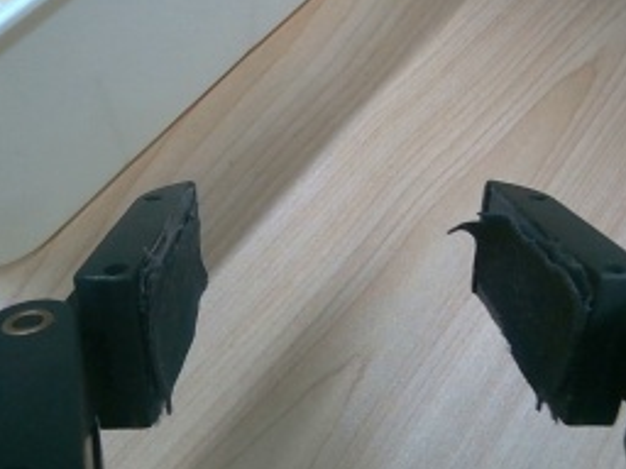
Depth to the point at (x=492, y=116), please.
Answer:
approximately 186 mm
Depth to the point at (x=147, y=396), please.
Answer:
approximately 78 mm
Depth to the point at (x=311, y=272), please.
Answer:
approximately 159 mm
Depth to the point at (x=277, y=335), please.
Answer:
approximately 151 mm
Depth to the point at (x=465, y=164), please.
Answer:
approximately 178 mm
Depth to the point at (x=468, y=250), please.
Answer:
approximately 167 mm
